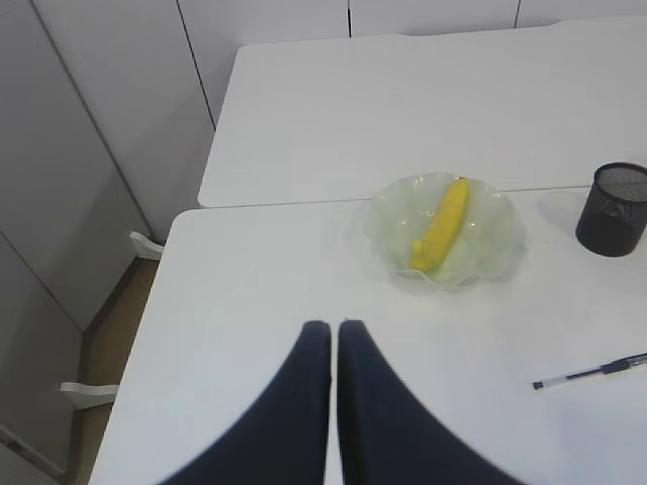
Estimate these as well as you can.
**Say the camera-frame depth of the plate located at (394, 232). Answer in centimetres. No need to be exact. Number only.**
74

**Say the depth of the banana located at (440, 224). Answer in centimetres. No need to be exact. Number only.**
70

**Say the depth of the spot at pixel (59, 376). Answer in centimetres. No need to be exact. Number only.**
131

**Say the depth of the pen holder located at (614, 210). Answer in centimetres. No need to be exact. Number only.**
64

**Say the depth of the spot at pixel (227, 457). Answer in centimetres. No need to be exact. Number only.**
7

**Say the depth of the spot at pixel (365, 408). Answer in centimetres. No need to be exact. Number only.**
8

